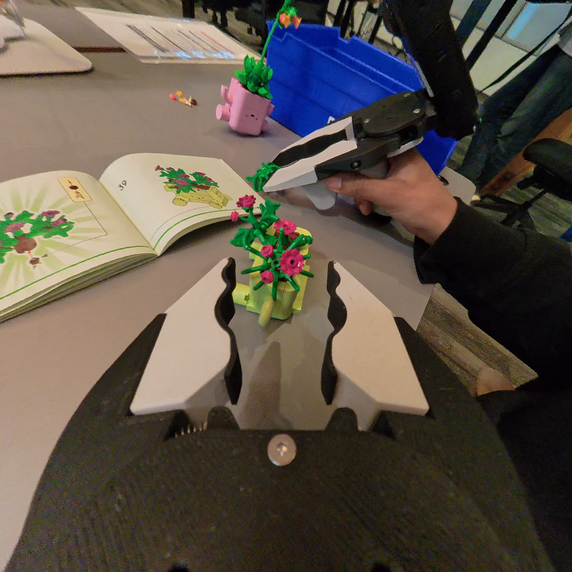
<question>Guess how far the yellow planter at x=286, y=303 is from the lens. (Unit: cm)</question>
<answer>17.0</answer>
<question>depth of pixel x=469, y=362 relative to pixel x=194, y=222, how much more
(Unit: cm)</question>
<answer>88.3</answer>
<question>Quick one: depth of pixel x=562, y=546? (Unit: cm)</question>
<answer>12.8</answer>
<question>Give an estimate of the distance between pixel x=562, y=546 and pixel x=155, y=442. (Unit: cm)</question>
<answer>21.7</answer>
